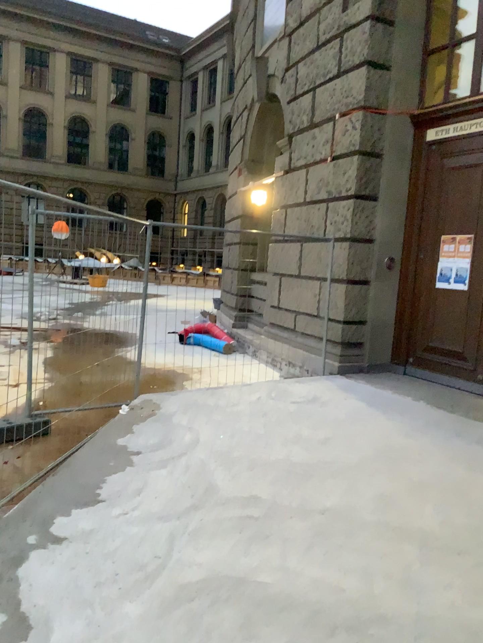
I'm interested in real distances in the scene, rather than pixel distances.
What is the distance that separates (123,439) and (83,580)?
1.67 metres

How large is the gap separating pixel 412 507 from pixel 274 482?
844 mm

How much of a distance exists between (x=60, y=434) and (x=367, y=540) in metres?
2.33

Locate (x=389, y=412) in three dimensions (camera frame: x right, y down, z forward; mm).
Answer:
(1365, 892, 4883)

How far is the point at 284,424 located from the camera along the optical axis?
14.7 feet

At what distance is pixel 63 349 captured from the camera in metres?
3.76

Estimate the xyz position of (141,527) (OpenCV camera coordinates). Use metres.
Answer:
(-0.52, 1.12, 2.80)

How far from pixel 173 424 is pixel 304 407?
1295mm

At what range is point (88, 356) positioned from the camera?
4.11m

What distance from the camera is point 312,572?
8.15 feet

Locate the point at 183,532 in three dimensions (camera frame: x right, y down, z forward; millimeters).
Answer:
(-295, 1131, 2768)

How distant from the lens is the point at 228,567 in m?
2.49

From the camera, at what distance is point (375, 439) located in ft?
13.8

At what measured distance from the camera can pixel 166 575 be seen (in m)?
2.41

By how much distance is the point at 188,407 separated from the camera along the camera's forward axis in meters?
4.84

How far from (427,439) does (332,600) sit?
7.38ft

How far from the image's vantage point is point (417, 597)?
2357 millimetres
